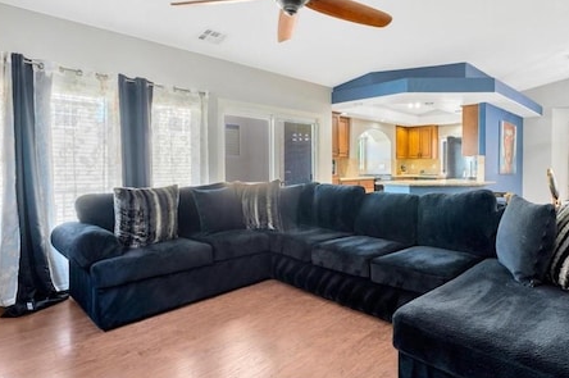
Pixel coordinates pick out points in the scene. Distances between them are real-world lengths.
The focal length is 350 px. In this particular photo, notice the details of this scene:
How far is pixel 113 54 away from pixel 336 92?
3.41 metres

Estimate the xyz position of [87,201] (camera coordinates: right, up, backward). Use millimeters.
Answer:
(-1735, -100, -3425)

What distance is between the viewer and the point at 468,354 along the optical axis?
136 centimetres

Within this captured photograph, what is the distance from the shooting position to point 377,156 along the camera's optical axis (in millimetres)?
8539

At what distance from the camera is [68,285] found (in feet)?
11.7

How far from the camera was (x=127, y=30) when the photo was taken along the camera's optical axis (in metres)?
3.76

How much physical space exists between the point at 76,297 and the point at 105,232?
29.8 inches

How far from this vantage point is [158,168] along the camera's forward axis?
4155 millimetres

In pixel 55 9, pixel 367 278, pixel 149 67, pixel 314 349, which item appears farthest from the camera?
pixel 149 67

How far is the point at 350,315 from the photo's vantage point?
2768 mm

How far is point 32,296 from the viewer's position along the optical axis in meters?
3.30

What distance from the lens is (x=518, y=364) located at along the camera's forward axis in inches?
47.6

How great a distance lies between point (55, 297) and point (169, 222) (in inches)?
44.5

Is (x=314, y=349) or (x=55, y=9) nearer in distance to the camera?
(x=314, y=349)

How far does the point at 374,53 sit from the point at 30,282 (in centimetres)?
443

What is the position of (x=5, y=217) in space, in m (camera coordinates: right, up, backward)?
(-2.27, -0.22, -3.25)

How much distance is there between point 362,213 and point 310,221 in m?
0.71

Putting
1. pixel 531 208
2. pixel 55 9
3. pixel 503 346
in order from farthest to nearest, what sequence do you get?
1. pixel 55 9
2. pixel 531 208
3. pixel 503 346

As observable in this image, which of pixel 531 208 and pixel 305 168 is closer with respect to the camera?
pixel 531 208

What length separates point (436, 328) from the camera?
1494 mm

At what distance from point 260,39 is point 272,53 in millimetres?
416

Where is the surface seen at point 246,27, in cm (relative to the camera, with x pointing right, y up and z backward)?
(-39, 177, -377)

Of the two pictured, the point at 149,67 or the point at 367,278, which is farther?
the point at 149,67
